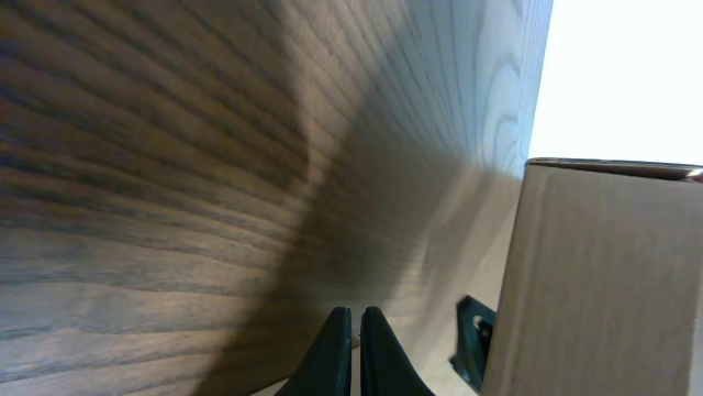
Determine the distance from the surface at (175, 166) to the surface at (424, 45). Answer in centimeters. Around 11.9 cm
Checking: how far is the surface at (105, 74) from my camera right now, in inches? Around 2.5 in
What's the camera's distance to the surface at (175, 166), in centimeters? Around 8.2 cm
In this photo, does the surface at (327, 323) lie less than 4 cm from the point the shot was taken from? No
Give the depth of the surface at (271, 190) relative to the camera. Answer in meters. Around 0.114 m
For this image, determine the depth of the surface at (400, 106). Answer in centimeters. Around 16.2 cm
